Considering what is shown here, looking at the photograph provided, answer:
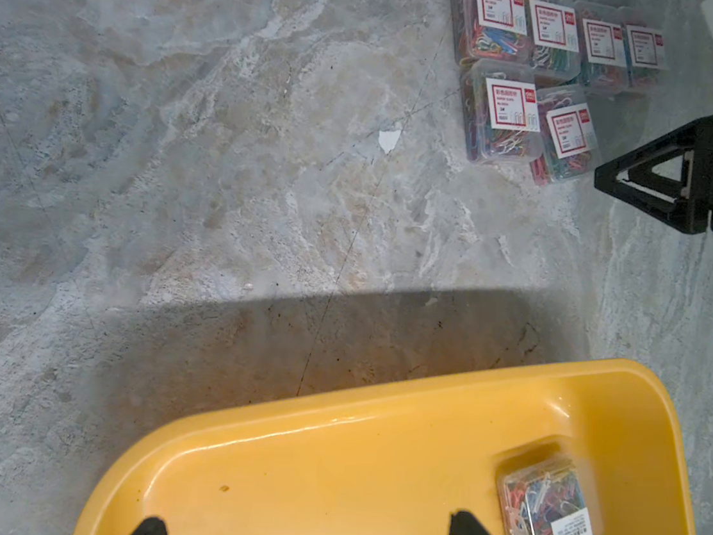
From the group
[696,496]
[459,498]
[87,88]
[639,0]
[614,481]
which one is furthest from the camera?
[639,0]

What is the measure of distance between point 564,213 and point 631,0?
9.39 inches

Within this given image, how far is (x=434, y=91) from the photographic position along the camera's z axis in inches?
13.49

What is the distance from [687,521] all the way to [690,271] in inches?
9.69

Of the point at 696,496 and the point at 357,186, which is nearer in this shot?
the point at 357,186

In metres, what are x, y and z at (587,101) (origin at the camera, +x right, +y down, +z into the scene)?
(0.204, -0.139, 0.420)

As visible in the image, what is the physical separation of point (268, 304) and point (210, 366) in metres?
0.048

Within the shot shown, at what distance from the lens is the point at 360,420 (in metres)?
0.269

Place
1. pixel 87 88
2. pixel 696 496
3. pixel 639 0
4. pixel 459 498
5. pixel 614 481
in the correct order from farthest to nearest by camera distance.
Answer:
1. pixel 639 0
2. pixel 696 496
3. pixel 614 481
4. pixel 459 498
5. pixel 87 88

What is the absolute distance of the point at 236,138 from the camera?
0.869ft

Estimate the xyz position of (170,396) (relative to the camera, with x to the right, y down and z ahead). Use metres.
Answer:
(-0.104, 0.067, 0.226)

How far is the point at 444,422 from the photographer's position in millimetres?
299

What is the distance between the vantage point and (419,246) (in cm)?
31.7

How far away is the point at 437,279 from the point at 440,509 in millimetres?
145

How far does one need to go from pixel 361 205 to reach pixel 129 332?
16.5 centimetres

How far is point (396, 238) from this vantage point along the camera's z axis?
1.013 feet

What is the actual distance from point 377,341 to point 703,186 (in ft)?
0.706

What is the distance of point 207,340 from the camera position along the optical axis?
9.45 inches

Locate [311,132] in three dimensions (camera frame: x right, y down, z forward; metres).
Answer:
(-0.032, -0.083, 0.289)

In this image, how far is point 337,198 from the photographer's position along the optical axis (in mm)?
292

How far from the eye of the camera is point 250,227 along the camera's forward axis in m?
0.261

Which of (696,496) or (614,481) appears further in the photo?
(696,496)

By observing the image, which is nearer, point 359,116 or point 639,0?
point 359,116
